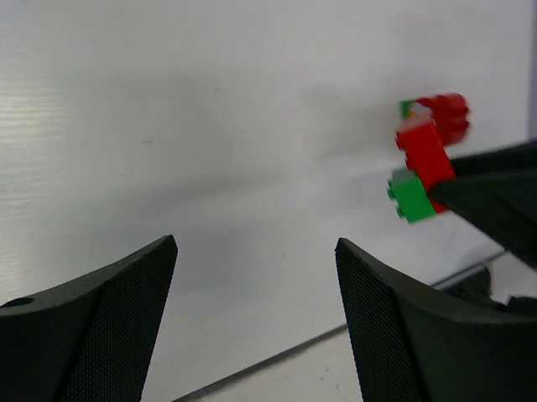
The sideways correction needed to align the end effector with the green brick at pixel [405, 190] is 9.8cm to the right.
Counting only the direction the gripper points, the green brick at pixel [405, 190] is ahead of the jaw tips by 6.6cm.
